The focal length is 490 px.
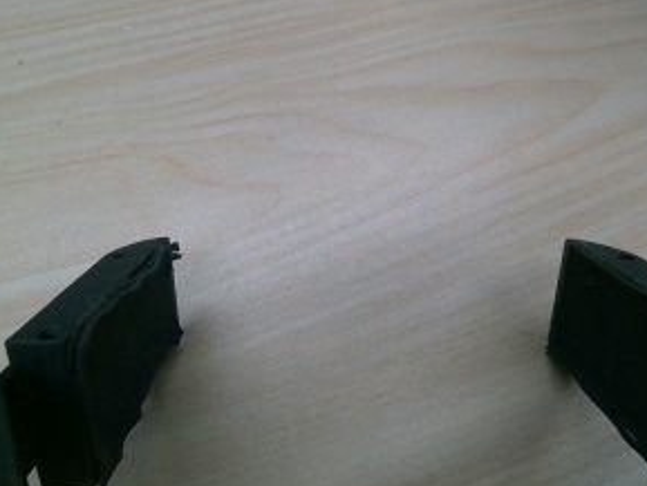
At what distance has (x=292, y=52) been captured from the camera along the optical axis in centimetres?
14.4

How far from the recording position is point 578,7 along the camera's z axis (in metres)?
0.155

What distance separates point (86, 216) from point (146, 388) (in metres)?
0.057

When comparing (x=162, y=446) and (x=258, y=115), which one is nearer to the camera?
(x=162, y=446)

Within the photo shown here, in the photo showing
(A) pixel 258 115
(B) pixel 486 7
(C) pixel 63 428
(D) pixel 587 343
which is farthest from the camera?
(B) pixel 486 7

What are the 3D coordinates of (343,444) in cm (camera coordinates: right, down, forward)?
(0.4, 3.9, 9.3)

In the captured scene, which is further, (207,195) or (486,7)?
(486,7)

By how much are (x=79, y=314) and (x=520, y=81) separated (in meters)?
0.129

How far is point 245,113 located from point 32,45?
72 millimetres

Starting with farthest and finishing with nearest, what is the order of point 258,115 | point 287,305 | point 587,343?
1. point 258,115
2. point 287,305
3. point 587,343

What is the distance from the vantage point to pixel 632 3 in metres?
0.156

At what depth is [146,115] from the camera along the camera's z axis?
132 mm

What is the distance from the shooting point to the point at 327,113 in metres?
0.133

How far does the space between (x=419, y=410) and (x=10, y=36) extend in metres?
0.158

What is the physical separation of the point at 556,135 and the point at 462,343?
6.6 cm

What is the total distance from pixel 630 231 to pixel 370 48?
8.7 cm

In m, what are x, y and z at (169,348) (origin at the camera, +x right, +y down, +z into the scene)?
(-0.030, 0.021, 0.095)

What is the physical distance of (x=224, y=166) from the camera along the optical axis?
124 mm

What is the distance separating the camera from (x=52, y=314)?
65 mm

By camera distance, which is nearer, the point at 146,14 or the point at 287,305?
the point at 287,305

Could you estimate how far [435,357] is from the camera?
3.99 inches

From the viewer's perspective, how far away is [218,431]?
94 mm

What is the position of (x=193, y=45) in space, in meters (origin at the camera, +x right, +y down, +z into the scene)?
(-0.039, -0.059, 0.146)
